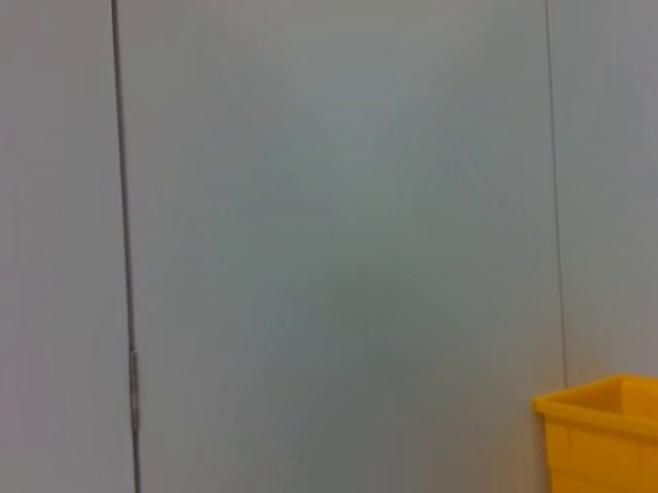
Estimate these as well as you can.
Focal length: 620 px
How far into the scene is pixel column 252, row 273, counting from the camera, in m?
0.412 meters

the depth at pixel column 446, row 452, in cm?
50.3 centimeters

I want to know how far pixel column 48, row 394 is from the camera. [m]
0.344 meters

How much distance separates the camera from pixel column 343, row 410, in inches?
17.7 inches

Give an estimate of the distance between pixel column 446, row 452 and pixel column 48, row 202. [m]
0.349 meters

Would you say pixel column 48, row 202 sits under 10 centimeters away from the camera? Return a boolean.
false

